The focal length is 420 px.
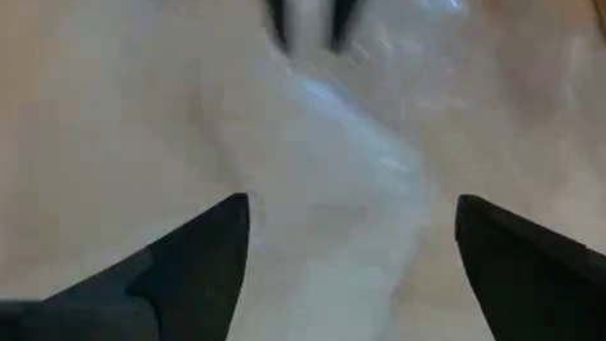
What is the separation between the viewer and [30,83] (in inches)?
8.67

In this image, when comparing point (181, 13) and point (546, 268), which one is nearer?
point (546, 268)

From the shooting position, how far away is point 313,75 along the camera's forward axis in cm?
21.6

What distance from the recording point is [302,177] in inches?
8.03

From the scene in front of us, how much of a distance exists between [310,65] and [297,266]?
10.2 centimetres

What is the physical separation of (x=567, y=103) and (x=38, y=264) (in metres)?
0.271

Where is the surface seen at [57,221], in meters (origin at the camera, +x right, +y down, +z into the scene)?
(-0.115, 0.024, 0.204)

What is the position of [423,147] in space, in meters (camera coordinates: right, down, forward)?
(0.060, -0.011, 0.205)

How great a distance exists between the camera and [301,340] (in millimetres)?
189

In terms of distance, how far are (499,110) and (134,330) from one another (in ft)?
0.664

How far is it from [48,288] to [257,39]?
0.508ft

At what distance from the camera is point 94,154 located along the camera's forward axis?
0.211m

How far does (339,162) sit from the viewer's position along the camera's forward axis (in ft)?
0.672

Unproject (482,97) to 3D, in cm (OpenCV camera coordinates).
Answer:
(9.3, -3.8, 20.9)

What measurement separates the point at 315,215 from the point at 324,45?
0.090 meters

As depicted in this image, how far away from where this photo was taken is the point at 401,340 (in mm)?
187

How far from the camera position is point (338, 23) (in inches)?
6.77

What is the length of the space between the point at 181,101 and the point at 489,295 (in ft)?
0.567

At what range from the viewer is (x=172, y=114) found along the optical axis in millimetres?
213

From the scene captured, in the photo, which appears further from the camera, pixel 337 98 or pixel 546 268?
pixel 337 98
